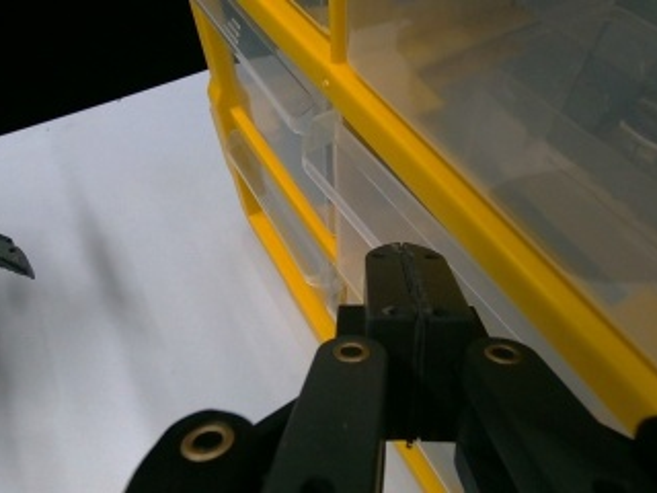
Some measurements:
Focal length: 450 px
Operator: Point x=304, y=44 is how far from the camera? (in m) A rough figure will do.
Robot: 0.13
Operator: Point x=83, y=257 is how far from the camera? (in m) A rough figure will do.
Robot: 0.36
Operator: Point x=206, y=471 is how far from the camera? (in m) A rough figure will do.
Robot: 0.05
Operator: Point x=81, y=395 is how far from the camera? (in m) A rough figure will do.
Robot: 0.30
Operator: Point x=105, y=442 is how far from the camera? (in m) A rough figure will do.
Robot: 0.28
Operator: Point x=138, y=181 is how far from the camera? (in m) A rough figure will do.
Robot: 0.40
